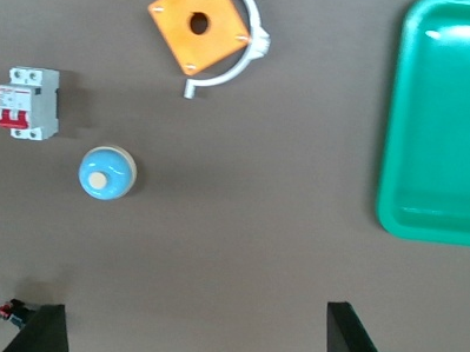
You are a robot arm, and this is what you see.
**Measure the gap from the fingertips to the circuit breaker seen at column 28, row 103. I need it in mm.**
382 millimeters

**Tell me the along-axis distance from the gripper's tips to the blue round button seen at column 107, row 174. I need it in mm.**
350 millimeters

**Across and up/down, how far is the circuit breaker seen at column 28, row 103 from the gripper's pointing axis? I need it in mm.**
left: 193 millimeters / up: 69 millimeters

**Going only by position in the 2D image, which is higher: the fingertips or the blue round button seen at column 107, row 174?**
the blue round button seen at column 107, row 174

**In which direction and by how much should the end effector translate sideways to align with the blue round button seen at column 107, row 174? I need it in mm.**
left: 119 millimeters

